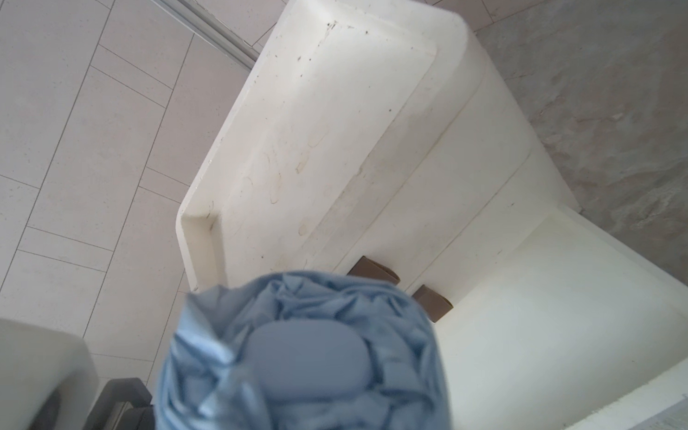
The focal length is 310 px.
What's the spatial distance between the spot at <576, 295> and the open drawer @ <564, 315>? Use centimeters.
about 2.0 cm
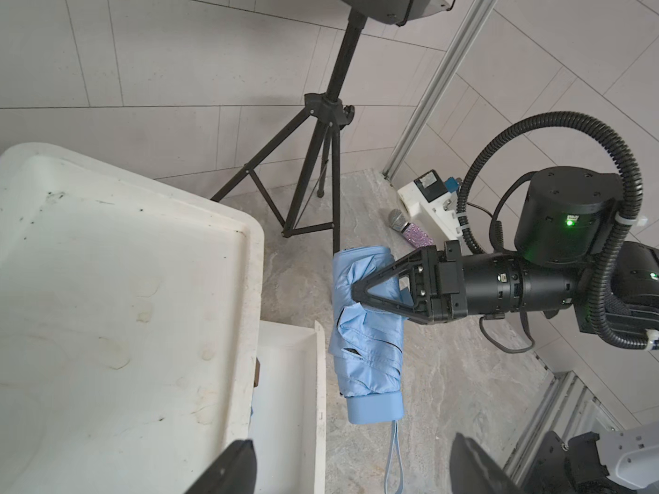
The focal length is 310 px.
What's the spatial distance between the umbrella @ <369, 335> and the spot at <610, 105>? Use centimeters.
about 66.3 cm
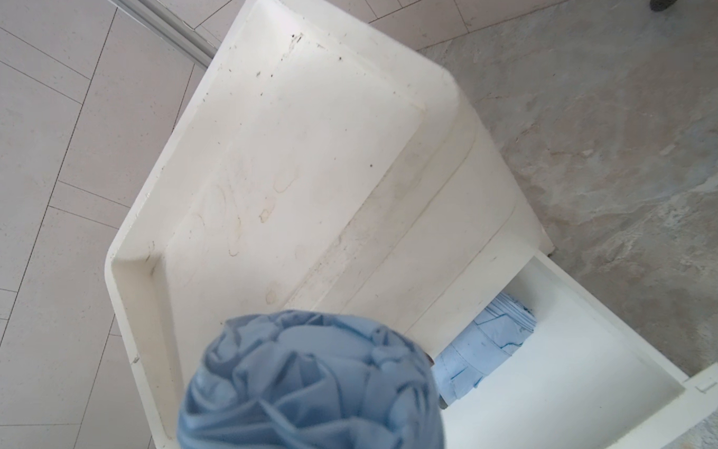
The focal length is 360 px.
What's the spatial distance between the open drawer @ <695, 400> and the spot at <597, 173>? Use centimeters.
about 19.5 cm
